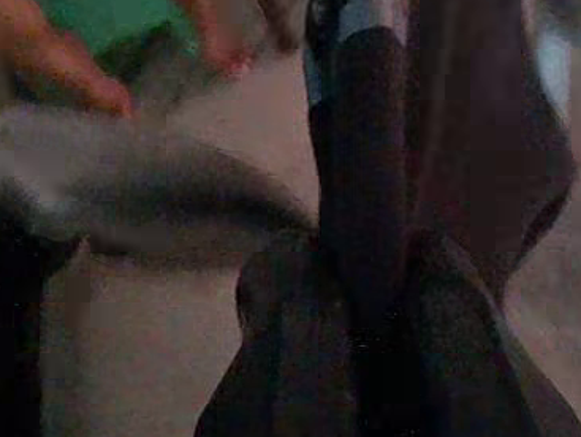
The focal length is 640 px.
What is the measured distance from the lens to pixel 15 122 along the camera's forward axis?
0.39 m

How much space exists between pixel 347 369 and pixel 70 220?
0.36 m

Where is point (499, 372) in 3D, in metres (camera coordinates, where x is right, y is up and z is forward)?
(0.020, -0.015, 0.060)

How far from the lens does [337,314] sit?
6.8cm

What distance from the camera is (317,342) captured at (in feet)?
0.21

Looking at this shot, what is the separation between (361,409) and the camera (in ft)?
0.21

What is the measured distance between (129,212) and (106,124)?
0.194 feet

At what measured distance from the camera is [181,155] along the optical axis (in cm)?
44.3

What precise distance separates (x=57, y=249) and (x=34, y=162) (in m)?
0.06

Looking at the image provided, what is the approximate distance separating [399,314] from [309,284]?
0.034ft

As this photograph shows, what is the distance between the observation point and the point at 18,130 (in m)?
0.39

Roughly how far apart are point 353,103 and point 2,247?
318 millimetres

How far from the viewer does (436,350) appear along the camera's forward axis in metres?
0.06

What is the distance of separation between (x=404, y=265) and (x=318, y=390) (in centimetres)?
2.2

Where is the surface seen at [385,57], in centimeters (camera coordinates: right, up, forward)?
(1.3, 2.1, 8.5)

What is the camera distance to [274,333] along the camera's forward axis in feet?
0.21

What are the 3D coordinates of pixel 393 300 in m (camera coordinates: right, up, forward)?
(0.012, -0.009, 0.073)

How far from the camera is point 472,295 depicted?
0.227 feet
